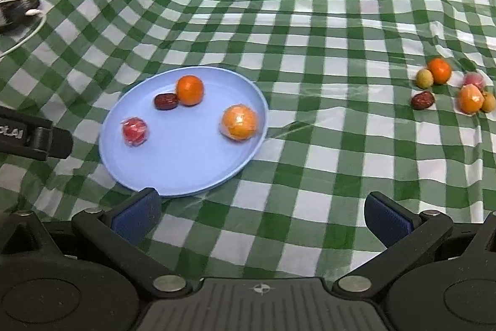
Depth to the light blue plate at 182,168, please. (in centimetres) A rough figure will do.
It's about 32 centimetres away.

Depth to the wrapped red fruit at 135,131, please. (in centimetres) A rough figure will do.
It's about 34 centimetres away.

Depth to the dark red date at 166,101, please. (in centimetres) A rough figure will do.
It's about 38 centimetres away.

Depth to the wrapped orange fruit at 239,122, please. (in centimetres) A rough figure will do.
It's about 33 centimetres away.

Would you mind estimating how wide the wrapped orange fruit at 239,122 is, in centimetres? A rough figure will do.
Close to 4 centimetres.

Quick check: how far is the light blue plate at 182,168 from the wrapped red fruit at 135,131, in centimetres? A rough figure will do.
Close to 7 centimetres.

